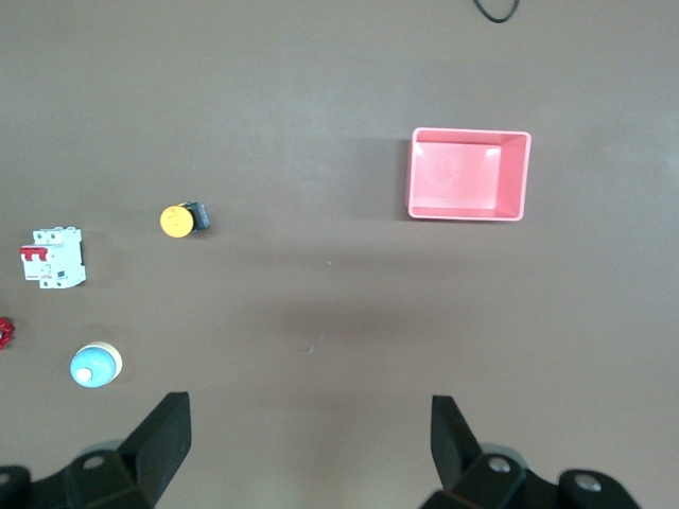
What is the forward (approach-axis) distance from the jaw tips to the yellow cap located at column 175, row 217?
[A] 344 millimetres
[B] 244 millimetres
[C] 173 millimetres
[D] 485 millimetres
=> A
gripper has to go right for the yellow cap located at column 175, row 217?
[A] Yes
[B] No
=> B
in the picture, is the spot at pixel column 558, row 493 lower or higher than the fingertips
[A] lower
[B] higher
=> A
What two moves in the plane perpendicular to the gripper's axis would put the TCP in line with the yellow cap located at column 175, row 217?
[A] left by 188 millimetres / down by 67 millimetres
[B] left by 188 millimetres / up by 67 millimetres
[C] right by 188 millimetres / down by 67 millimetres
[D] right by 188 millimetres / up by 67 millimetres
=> B
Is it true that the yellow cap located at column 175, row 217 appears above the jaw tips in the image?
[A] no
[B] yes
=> B
